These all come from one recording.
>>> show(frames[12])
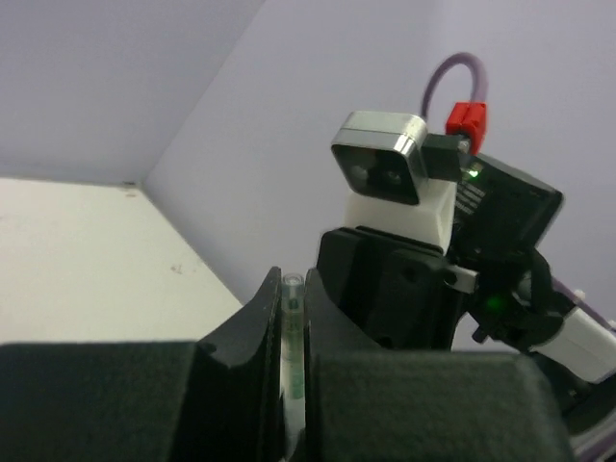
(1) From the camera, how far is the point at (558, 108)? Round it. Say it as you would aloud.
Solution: sixty-four centimetres
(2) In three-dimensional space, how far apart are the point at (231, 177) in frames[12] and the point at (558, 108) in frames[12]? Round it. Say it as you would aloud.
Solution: sixty-six centimetres
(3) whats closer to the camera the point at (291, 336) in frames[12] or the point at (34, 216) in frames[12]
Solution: the point at (291, 336) in frames[12]
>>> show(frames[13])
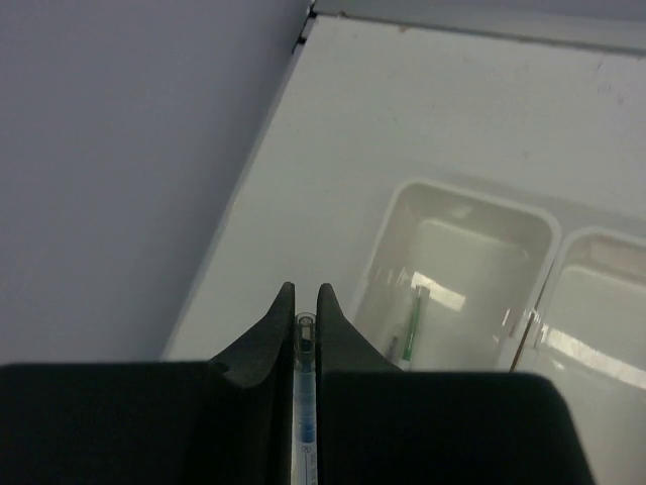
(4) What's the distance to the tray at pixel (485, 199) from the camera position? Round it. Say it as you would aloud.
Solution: twenty-three centimetres
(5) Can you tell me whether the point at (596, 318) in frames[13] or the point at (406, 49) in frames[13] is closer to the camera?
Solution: the point at (596, 318) in frames[13]
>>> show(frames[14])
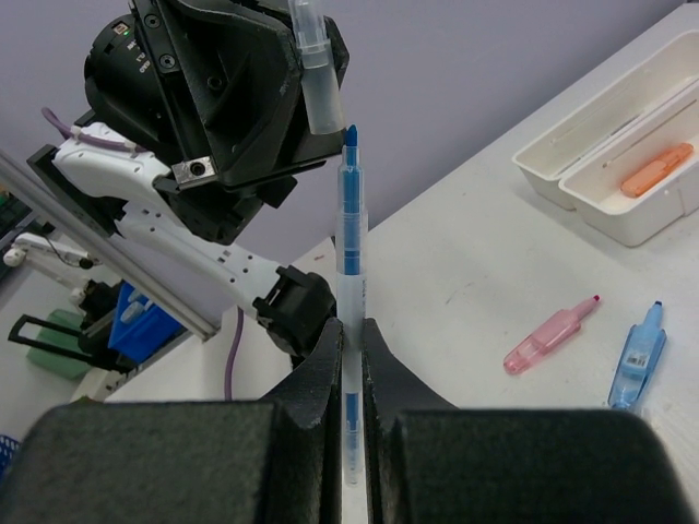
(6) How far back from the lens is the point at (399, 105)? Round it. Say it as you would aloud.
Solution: seventy-one centimetres
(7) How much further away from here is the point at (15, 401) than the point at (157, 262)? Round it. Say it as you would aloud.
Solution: one hundred forty-six centimetres
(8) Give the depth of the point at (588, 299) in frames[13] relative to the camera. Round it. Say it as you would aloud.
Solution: twenty-five centimetres
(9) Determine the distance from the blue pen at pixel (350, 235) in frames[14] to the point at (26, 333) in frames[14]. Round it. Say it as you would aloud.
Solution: two hundred twenty-seven centimetres
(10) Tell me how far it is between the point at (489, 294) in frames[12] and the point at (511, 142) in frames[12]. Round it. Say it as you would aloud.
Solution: fifty centimetres
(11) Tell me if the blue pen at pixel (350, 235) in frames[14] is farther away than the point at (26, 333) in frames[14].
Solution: nope
